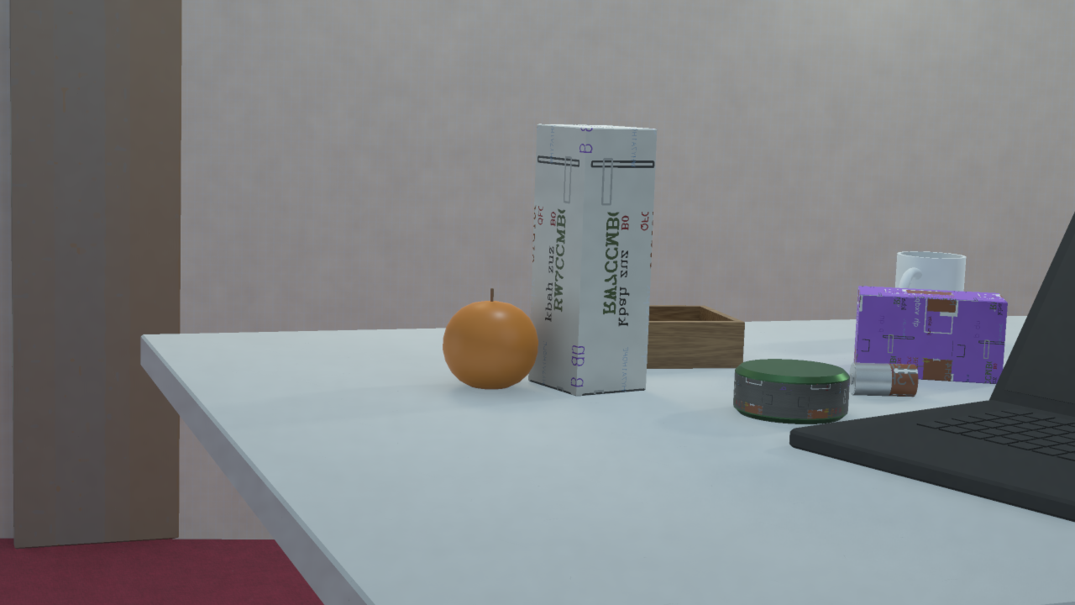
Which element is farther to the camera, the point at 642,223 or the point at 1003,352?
the point at 1003,352

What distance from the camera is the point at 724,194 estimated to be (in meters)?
3.847

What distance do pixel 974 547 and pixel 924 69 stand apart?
122.68 inches

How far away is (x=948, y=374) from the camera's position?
1.400 metres

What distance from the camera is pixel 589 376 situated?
1280mm

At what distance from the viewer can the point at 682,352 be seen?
4.648 feet

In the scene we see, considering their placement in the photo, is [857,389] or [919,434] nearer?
[919,434]

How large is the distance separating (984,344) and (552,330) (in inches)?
14.83

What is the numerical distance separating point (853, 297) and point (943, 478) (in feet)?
9.644

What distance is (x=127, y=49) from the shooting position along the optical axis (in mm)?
3638

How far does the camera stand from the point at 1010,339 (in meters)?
1.661

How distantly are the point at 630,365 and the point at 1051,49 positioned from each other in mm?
2890

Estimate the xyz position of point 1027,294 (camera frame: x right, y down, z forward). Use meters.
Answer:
(1.172, -0.019, 3.954)

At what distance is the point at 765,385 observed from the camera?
119.9 cm

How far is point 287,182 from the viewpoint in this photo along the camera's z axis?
374.3cm

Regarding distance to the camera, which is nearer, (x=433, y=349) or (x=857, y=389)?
(x=857, y=389)

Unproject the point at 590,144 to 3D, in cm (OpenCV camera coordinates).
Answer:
(4.0, -11.9, 125.3)
